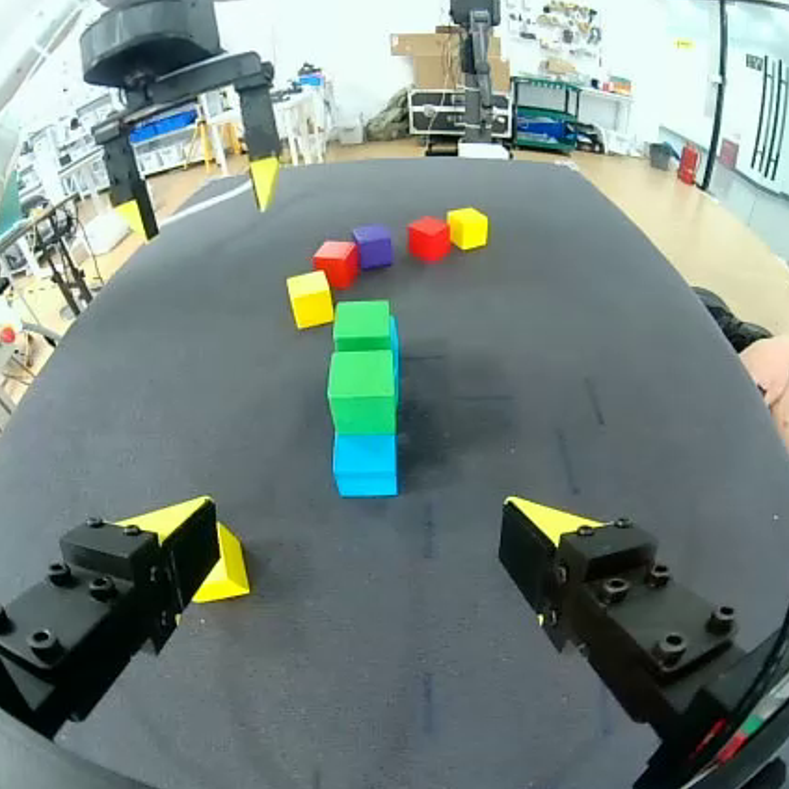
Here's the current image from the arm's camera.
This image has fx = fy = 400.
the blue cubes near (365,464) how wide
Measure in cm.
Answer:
About 3.2cm across.
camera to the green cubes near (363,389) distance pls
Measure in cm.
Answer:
About 17.6cm from the camera.
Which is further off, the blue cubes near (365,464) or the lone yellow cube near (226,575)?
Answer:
The blue cubes is more distant.
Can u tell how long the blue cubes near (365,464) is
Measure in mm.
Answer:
It's 106mm long.
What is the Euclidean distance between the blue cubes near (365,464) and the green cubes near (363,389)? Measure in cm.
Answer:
3.7cm or so.
